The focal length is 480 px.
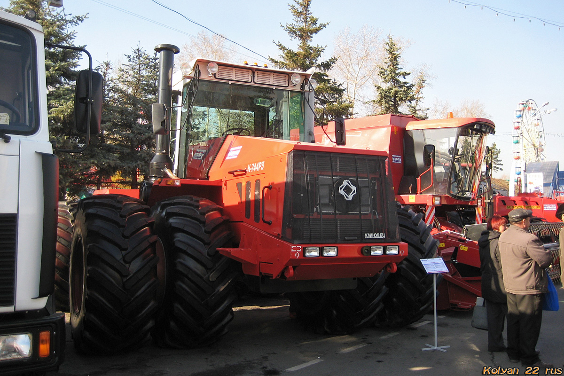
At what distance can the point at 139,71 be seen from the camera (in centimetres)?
1838

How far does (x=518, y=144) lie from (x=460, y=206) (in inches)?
676

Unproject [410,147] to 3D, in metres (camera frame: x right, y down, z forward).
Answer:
(3.13, -0.98, 11.80)

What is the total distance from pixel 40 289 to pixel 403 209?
463 centimetres

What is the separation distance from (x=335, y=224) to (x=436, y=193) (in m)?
7.35

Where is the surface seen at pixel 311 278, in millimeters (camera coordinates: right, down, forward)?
(289, 877, 4688)

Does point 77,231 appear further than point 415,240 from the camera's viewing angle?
No

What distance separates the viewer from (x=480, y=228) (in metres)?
8.68

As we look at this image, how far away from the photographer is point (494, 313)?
5.25 m

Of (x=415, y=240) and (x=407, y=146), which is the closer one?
(x=415, y=240)

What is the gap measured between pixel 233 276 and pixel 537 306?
3.06 metres

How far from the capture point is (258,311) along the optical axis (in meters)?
7.44

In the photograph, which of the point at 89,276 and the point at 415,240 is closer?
the point at 89,276

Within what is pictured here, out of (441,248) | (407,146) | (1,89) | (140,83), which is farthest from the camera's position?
(140,83)

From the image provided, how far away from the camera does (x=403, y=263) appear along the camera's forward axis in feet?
19.4

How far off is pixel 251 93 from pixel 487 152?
8.03 meters

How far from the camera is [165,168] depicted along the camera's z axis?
649cm

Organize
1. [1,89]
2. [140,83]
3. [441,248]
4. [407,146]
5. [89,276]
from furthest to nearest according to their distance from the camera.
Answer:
1. [140,83]
2. [407,146]
3. [441,248]
4. [89,276]
5. [1,89]

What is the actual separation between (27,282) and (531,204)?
13.9m

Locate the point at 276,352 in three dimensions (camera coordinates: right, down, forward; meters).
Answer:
(-0.06, 1.79, 5.26)

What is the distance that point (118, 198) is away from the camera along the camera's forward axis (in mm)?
5078

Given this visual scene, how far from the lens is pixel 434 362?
4941 mm

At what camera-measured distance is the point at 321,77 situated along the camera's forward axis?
2258cm
